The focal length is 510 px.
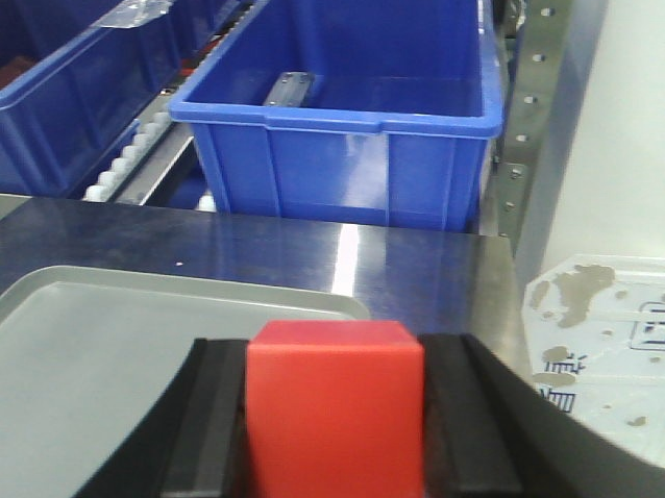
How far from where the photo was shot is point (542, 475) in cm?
7.1

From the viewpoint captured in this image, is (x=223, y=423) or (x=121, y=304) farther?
(x=121, y=304)

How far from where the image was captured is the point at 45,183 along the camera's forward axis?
0.668m

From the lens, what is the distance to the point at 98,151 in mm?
766

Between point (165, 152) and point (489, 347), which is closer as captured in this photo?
point (489, 347)

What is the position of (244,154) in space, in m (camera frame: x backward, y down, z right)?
(-0.581, -0.106, -0.099)

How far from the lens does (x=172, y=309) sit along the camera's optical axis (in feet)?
1.596

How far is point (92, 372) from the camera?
0.431 meters

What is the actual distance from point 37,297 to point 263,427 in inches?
19.31

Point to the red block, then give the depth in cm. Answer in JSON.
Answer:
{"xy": [335, 378], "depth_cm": 9.5}

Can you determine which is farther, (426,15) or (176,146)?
(426,15)

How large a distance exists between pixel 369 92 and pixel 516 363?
59.6 cm

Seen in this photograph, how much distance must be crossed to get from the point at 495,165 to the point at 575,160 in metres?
0.129

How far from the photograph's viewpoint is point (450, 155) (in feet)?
1.737

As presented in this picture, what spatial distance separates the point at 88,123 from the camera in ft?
2.406

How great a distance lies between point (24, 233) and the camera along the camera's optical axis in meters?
0.602

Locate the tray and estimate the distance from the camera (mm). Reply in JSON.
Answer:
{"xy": [115, 343], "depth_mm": 455}

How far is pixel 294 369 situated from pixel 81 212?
0.621m

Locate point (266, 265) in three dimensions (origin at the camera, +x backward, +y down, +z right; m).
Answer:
(-0.543, 0.017, -0.069)
